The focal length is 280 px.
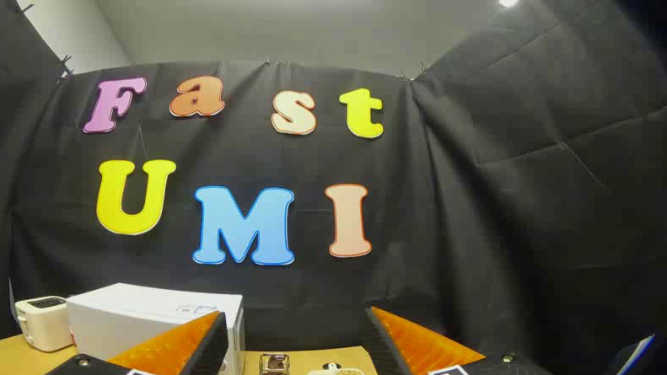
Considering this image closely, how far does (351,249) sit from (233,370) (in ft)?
2.026

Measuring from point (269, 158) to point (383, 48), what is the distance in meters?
1.986

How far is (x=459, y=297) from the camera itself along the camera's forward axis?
773 millimetres

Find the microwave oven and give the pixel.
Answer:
[147, 318]

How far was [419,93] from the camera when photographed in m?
1.199

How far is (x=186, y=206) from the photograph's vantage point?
82.5cm

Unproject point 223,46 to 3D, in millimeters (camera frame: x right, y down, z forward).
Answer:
(-1019, -1604, 2184)

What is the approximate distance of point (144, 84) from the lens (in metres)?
0.908

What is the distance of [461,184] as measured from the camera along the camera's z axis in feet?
3.011

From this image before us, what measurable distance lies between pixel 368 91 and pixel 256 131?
583 mm

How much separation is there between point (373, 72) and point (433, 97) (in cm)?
37.6

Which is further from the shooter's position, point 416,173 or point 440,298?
point 416,173

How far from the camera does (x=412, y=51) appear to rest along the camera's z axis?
2.227 metres

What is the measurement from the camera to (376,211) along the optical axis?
1.014 metres

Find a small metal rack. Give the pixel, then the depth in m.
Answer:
(274,372), 0.468 m

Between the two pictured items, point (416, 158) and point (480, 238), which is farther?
point (416, 158)

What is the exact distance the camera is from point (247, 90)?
1.046 meters

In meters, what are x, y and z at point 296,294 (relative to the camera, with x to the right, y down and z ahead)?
(-0.116, 0.406, 0.837)

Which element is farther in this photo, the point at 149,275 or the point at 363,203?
the point at 363,203
